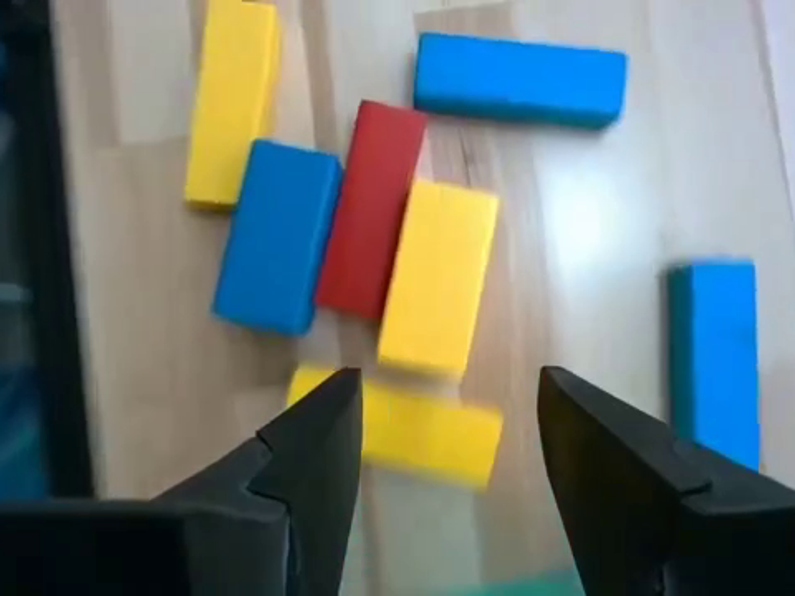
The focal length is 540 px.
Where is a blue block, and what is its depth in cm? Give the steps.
Pixel: (282, 221)
Edge pixels: (259, 328), (298, 149)
Span in the image = √((298 - 259)² + (328 - 149)²) = 183 px
True span ≈ 6.0 cm
Depth = focal length · true span / span in the image = 540 · 6.0 / 183 = 17.7 cm
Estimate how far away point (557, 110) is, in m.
0.190
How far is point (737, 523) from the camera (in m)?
0.051
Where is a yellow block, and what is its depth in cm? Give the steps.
Pixel: (242, 30)
Edge pixels: (196, 100), (272, 109)
Span in the image = √((272 - 196)² + (109 - 100)²) = 77 px
True span ≈ 2.6 cm
Depth = focal length · true span / span in the image = 540 · 2.6 / 77 = 18.2 cm
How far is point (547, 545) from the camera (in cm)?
20.0
